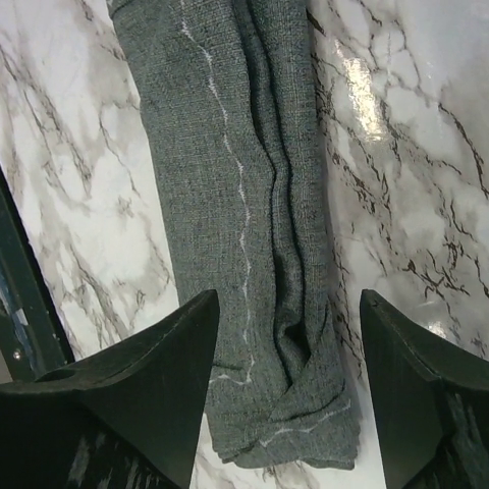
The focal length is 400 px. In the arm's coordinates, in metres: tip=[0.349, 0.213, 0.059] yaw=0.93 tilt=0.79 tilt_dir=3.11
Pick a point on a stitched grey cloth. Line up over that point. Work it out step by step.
Stitched grey cloth: pixel (221, 66)
Where the gripper would land: (323, 277)
Error right in the picture: about -0.035 m
Error up in the picture: about 0.086 m
Picture right, in the arm's axes = (cos(yaw), sin(yaw)) = (cos(0.93), sin(0.93)) = (0.598, 0.802)
Picture up, in the arm's axes = (-sin(yaw), cos(yaw)) = (-0.802, 0.598)
Move = error right * picture right + error up * picture up = -0.035 * (0.598, 0.802) + 0.086 * (-0.802, 0.598) = (-0.090, 0.023) m
Target = tip + move = (0.349, 0.213) + (-0.090, 0.023) = (0.259, 0.236) m
Length of the move = sqrt((-0.090)^2 + 0.023^2) = 0.093 m
Lined up before moving (within 0.02 m)? 0.093 >= 0.02, so no
